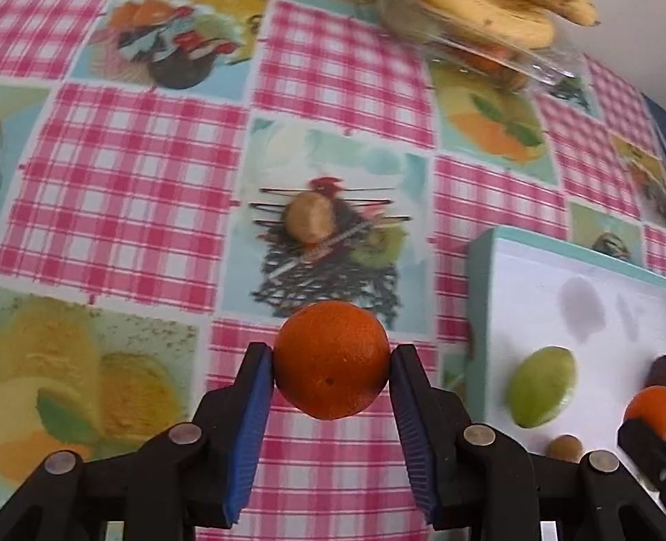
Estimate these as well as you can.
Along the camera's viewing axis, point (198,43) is 9 in out.
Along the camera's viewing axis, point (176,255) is 8 in out.
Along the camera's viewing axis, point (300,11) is 11 in out.
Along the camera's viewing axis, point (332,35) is 11 in out.
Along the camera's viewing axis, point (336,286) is 9 in out.
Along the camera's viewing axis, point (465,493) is 3 in out.
